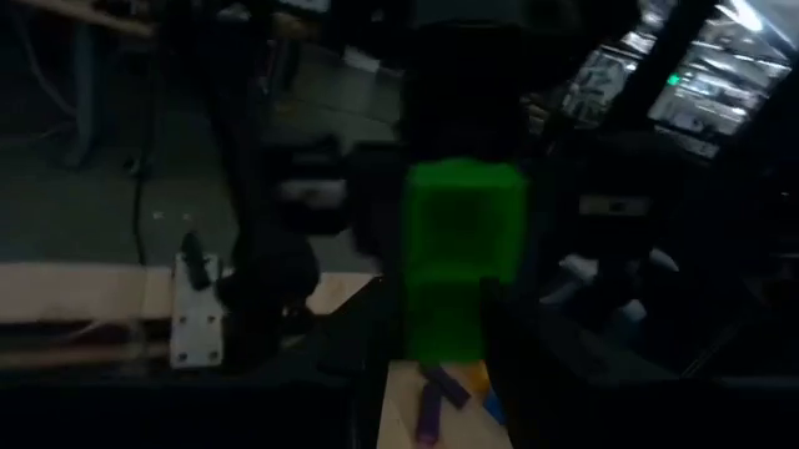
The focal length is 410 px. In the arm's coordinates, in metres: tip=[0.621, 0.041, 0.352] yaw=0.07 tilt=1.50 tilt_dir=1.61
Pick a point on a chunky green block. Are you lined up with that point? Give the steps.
Chunky green block: pixel (467, 192)
Going straight down, the gripper lands at: (440, 298)
Gap right in the image ≈ -0.003 m
Gap up in the image ≈ 0.002 m
Image right, in the arm's axes = (cos(yaw), sin(yaw)) = (cos(0.07), sin(0.07)) = (0.998, 0.070)
Image up, in the arm's axes = (-sin(yaw), cos(yaw)) = (-0.070, 0.998)
Move = gap right × image right + gap up × image up = -0.003 × (0.998, 0.070) + 0.002 × (-0.070, 0.998) = (-0.003, 0.002) m
Target = tip + move = (0.621, 0.041) + (-0.003, 0.002) = (0.618, 0.043) m
Length of the move = √((-0.003)² + 0.002²) = 0.004 m
Lined up (within 0.02 m)? 0.004 < 0.02, so yes
